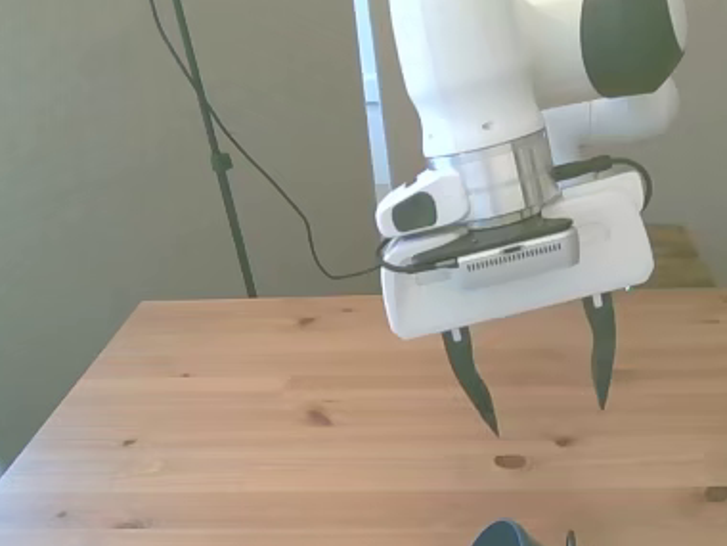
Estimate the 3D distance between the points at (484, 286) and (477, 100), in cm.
13.1
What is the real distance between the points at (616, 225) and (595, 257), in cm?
2.7
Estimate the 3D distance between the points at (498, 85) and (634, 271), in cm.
16.4
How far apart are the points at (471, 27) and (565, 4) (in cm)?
8.5
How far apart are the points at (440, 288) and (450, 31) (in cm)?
17.3
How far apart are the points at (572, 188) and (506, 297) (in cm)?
9.1
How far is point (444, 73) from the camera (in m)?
0.47
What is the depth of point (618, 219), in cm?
52.9
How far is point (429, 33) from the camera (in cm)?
46.3
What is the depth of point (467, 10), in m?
0.46
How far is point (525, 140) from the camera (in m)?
0.49
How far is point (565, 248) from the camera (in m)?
0.54
